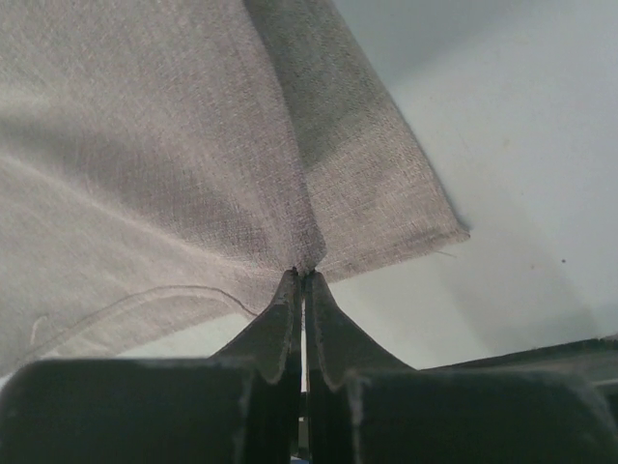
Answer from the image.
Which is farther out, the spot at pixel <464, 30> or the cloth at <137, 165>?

The cloth at <137, 165> is further away.

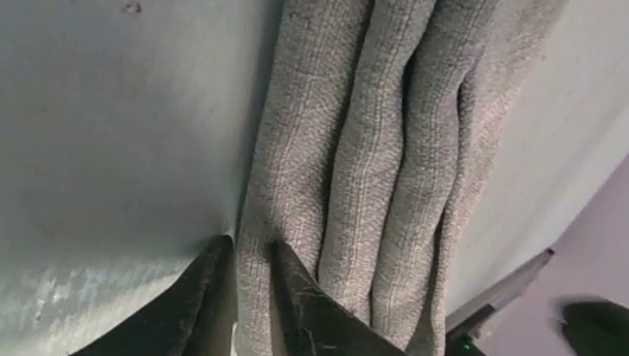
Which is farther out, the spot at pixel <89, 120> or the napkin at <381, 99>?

The napkin at <381, 99> is further away.

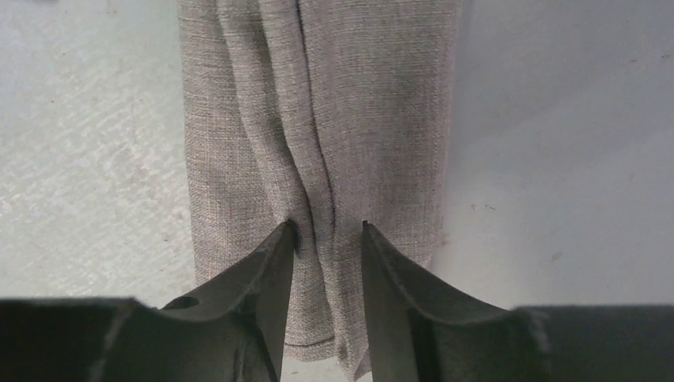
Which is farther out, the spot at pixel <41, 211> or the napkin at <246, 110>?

The spot at pixel <41, 211> is further away.

